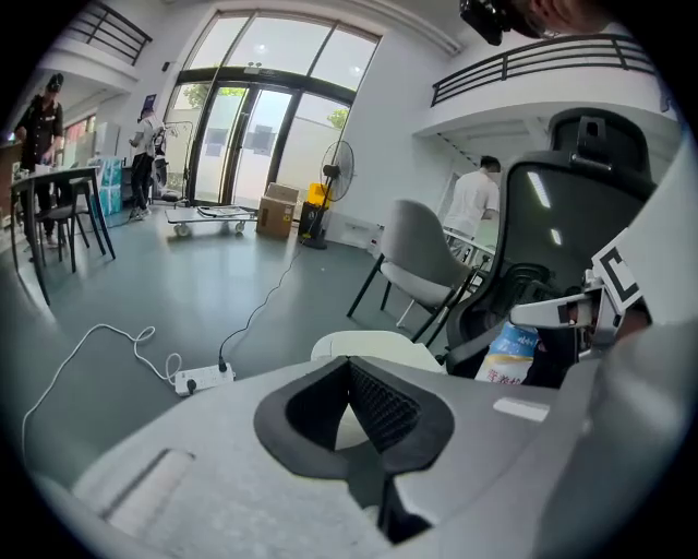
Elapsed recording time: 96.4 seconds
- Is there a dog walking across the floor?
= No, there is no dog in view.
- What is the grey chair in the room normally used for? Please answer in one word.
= Sitting
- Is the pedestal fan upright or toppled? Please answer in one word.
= Upright
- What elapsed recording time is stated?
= 96.4 seconds
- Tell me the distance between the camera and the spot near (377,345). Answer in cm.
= 40
